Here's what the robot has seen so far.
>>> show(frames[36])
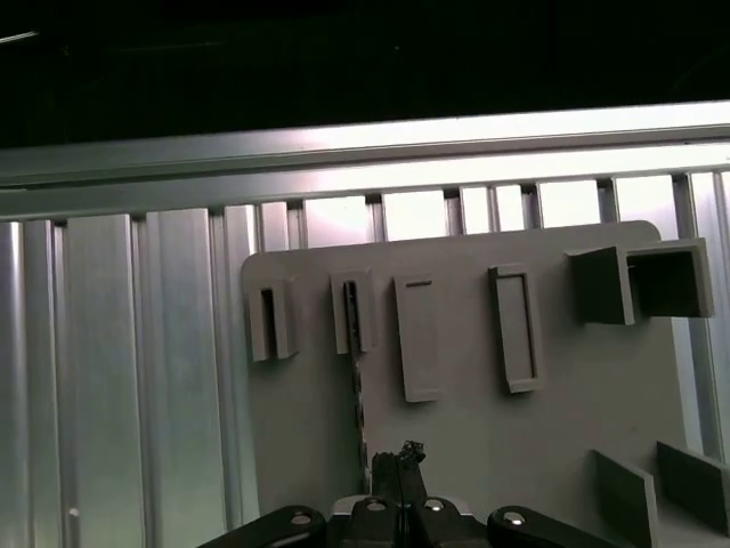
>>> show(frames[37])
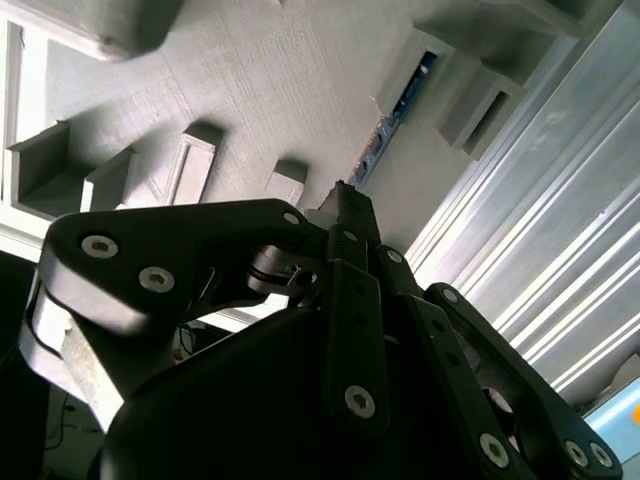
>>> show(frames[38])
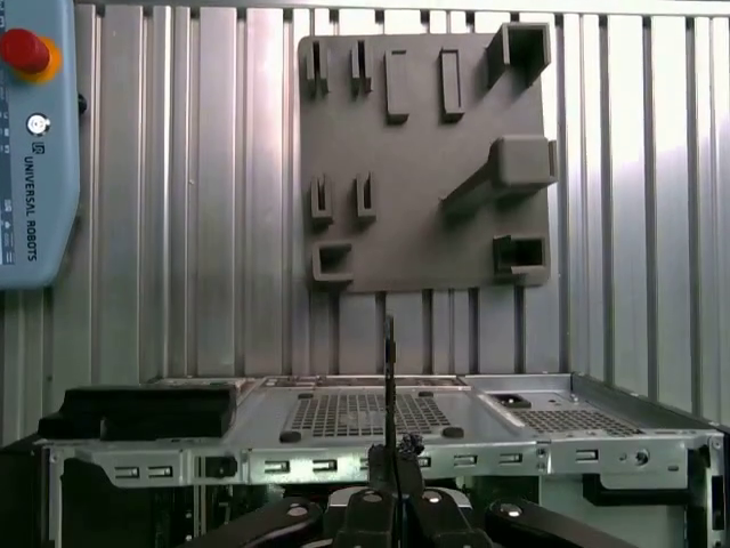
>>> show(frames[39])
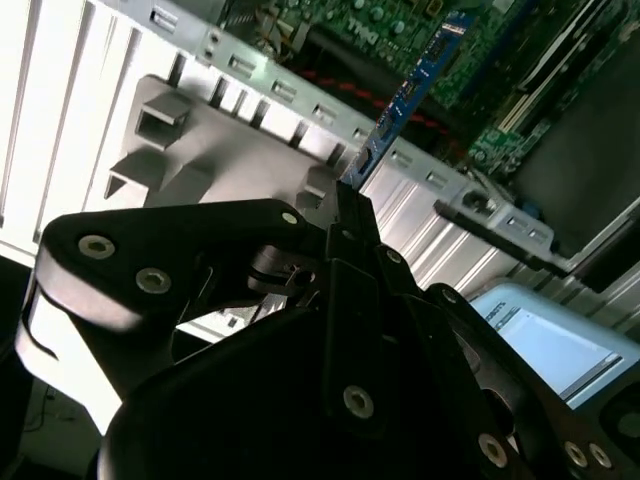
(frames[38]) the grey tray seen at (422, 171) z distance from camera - 0.38 metres.
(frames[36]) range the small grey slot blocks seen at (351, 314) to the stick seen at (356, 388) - 0.04 metres.
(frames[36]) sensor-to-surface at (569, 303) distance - 0.22 metres.
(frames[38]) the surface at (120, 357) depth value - 0.37 metres.
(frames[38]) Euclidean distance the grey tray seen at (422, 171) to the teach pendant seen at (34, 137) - 0.30 metres.
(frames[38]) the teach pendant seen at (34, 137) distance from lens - 0.34 metres.
